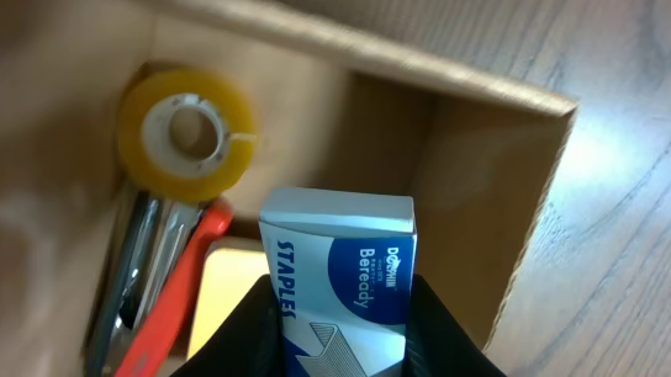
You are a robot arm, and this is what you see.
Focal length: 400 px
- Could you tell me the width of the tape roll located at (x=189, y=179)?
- Approx. 54 millimetres.
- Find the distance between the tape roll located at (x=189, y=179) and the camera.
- Approx. 170 millimetres.
